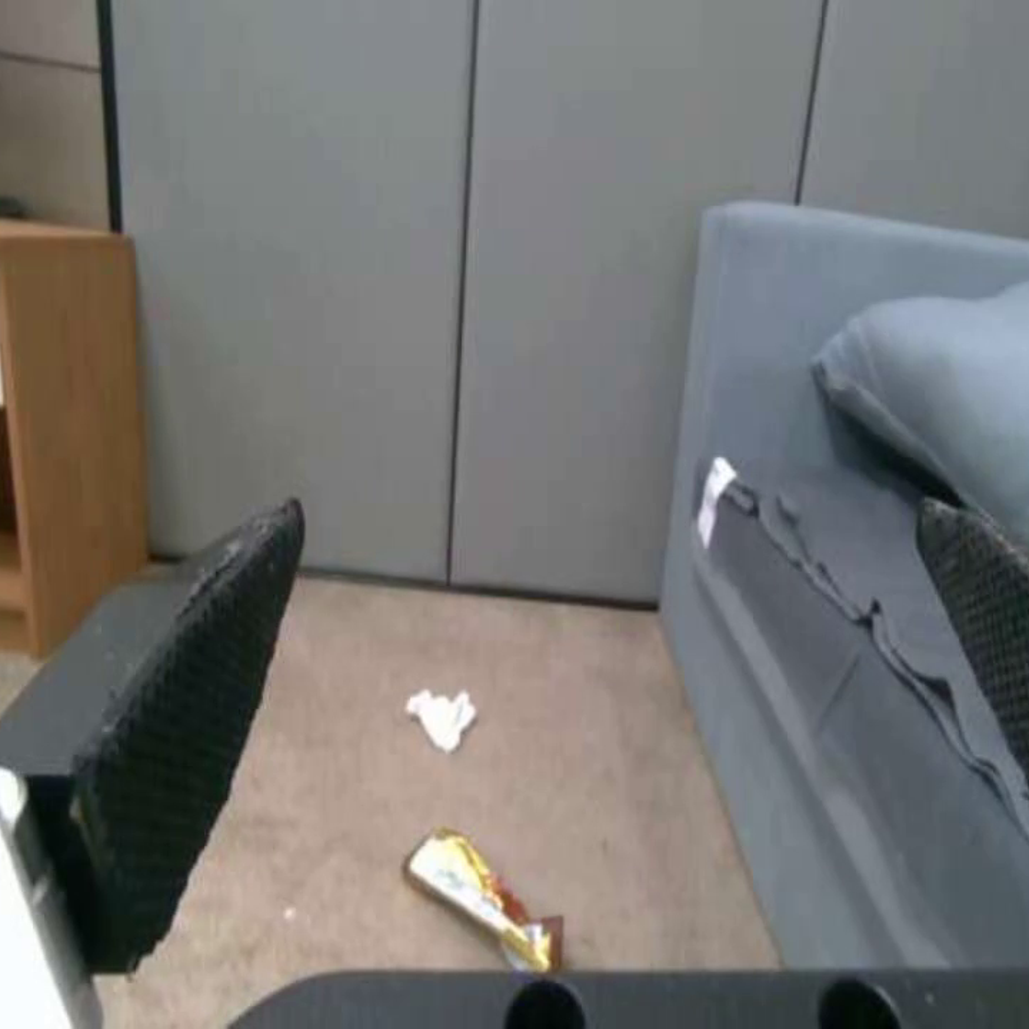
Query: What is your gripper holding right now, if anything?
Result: Nothing, it's empty
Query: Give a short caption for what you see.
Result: Litter on carpet beside a sofa
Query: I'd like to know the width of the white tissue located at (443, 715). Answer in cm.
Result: That'd be about 8.7 cm.
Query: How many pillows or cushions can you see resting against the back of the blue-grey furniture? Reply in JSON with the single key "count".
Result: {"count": 1}
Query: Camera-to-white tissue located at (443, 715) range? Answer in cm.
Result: It's 100.2 cm away.
